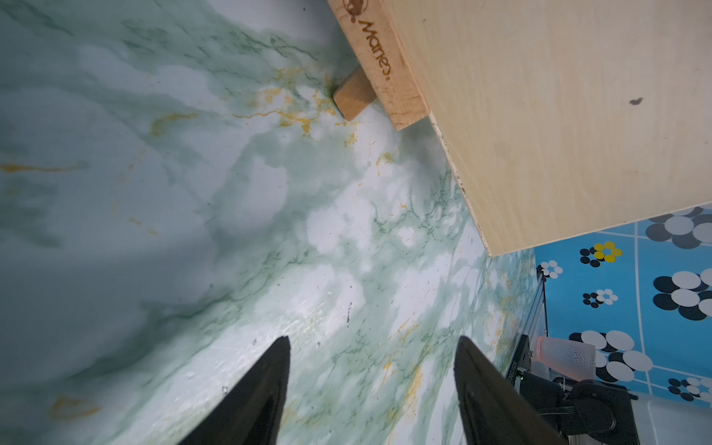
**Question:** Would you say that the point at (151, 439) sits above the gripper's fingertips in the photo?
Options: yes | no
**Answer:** no

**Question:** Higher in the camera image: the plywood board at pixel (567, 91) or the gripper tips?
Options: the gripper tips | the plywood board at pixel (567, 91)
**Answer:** the plywood board at pixel (567, 91)

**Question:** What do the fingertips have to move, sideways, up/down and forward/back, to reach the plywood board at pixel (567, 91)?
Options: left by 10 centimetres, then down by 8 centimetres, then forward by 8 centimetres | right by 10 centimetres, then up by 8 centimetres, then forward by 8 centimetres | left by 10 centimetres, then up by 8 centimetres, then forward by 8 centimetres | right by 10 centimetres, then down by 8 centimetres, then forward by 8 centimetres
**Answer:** right by 10 centimetres, then up by 8 centimetres, then forward by 8 centimetres

